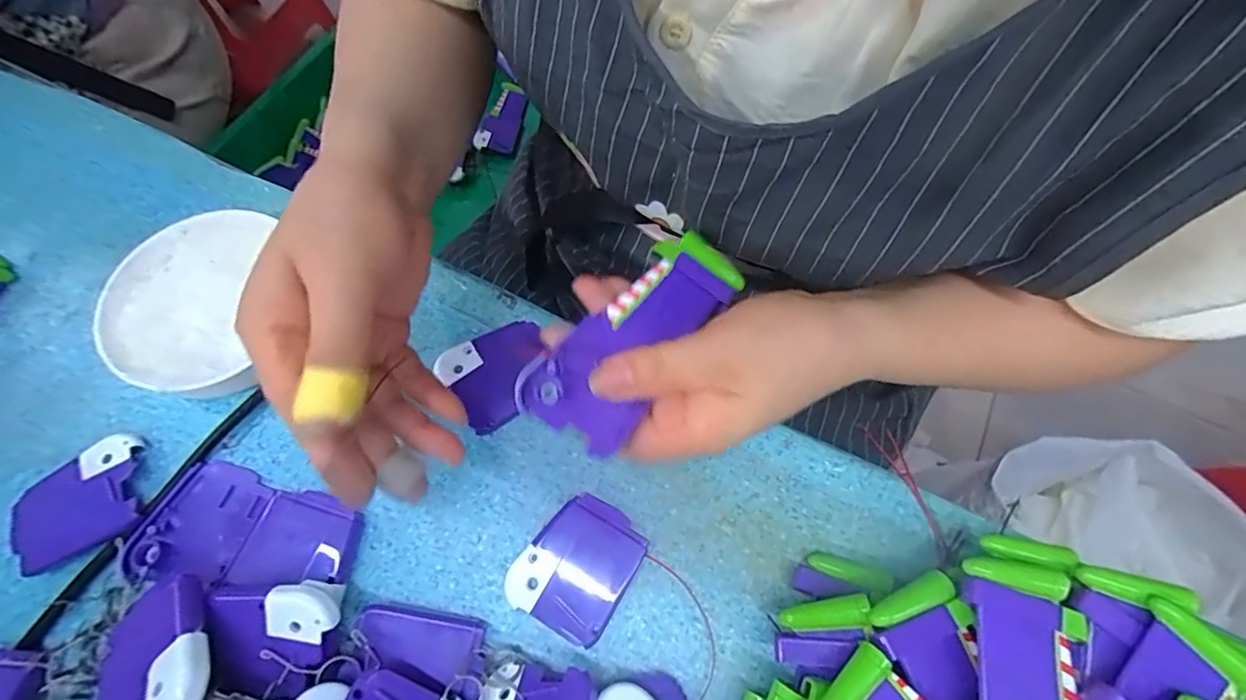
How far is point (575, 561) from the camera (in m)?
0.260
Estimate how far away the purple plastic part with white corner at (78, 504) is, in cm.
26.5
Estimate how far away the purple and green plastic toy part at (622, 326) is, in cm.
25.0
